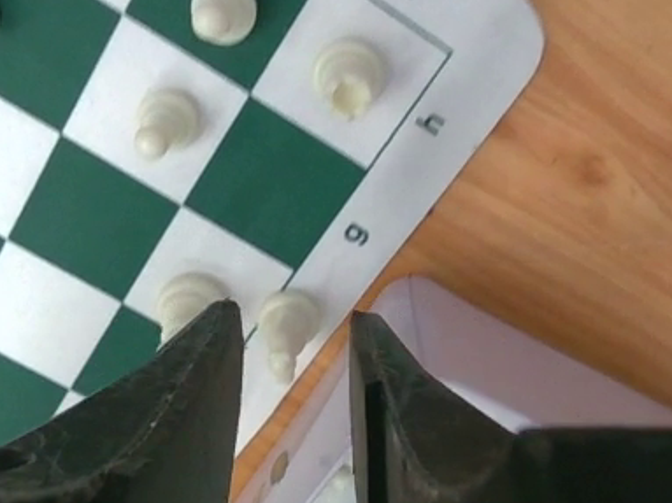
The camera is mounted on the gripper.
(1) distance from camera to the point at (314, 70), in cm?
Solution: Approximately 19.0 cm.
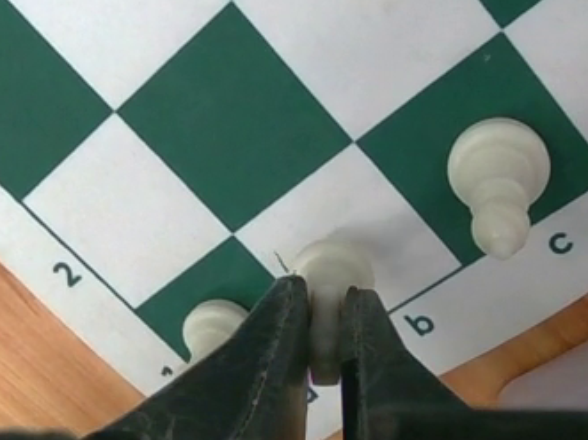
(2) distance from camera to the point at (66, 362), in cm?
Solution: Approximately 20.9 cm.
